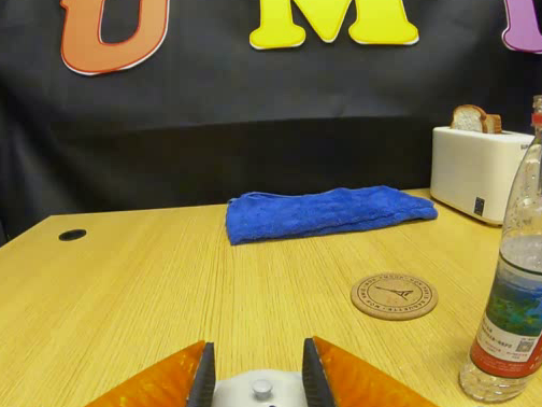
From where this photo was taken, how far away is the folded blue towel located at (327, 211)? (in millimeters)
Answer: 547 mm.
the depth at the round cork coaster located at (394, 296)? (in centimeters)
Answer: 31.9 cm.
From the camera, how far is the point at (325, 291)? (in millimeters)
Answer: 346 mm.
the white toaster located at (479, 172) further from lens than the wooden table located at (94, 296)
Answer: Yes.
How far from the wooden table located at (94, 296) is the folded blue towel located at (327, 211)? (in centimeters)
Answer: 37.2 cm.
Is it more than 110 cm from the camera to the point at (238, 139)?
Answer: No.
